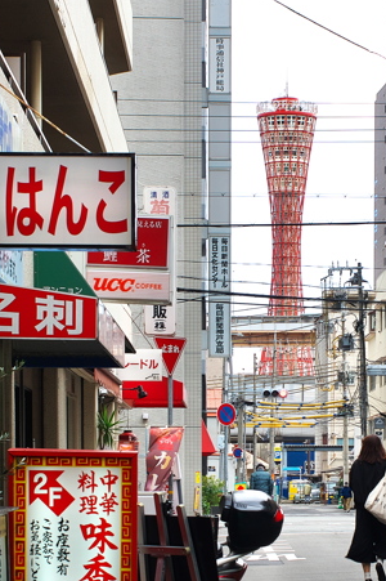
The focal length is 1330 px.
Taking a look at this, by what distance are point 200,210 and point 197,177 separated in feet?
4.90

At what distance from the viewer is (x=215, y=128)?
5735cm

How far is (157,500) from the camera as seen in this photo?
734 centimetres

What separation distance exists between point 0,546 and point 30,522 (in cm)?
58

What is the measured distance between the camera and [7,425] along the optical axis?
1438cm

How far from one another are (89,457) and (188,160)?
34373 millimetres

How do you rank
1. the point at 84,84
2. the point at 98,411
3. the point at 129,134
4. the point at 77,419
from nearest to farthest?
the point at 84,84
the point at 77,419
the point at 98,411
the point at 129,134

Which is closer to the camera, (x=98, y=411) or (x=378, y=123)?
(x=98, y=411)

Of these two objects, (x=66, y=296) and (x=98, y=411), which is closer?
(x=66, y=296)

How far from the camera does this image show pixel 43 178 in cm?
1088

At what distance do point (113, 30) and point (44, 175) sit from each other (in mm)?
17124

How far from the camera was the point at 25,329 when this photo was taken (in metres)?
11.8

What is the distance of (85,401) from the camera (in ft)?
83.5

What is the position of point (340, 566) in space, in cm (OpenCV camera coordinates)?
(203, 380, 1813)

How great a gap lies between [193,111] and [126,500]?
3375 centimetres

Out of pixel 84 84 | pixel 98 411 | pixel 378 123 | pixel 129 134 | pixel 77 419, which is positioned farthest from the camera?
pixel 378 123

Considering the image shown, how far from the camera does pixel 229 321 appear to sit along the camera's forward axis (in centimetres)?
4528

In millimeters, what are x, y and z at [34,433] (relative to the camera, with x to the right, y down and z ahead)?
(-2281, 2057, 19202)

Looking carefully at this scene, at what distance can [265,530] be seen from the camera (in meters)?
7.93

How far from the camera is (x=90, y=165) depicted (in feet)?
36.6

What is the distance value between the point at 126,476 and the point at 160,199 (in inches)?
943

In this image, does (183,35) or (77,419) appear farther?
(183,35)

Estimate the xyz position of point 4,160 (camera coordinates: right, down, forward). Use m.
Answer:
(-1.53, -1.06, 11.01)
